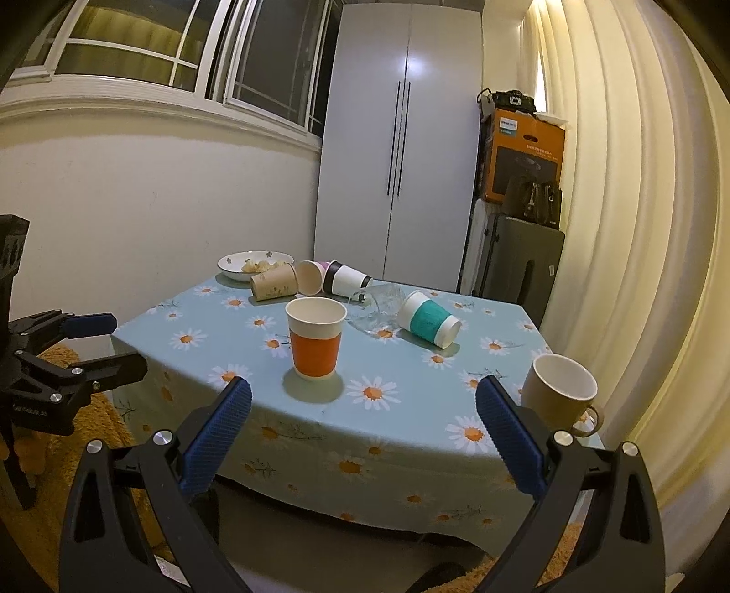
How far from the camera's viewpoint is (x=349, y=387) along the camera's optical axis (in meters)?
0.34

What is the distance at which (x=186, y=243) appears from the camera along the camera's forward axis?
0.81 metres

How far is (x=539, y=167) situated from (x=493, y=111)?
0.40m

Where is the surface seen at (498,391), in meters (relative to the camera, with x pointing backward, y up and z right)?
(-0.092, -0.033, 0.051)

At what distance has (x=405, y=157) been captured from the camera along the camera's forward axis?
1570 mm

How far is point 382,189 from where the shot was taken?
1.68 metres

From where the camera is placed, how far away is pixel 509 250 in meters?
1.17

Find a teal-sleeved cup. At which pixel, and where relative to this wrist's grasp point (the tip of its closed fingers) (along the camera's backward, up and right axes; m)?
(429,319), offset (-0.307, 0.010, 0.107)

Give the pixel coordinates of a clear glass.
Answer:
(380, 304)

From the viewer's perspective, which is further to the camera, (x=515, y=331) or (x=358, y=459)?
(x=515, y=331)

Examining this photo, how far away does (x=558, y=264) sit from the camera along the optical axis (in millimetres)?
1112

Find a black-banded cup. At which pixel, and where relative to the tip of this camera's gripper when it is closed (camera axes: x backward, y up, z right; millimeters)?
(346, 278), offset (-446, 86, -33)

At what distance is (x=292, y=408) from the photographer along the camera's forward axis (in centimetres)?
29.5

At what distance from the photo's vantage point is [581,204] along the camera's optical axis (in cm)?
93.9

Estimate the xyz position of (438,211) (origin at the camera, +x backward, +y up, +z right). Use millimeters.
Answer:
(-1653, 576, 482)

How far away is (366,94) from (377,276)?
49.55 inches

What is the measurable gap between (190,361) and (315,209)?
1.71m

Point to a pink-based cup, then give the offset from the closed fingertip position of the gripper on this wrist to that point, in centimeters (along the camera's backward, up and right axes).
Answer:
(311, 277), offset (-45.4, 9.0, -10.6)

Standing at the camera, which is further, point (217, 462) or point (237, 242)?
point (237, 242)

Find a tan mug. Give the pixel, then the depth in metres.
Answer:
(559, 395), 0.239 metres

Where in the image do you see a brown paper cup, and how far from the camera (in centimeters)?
[274, 282], 53.7 centimeters

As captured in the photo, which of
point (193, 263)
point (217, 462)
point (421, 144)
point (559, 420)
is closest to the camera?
point (217, 462)

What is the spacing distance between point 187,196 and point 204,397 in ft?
2.50
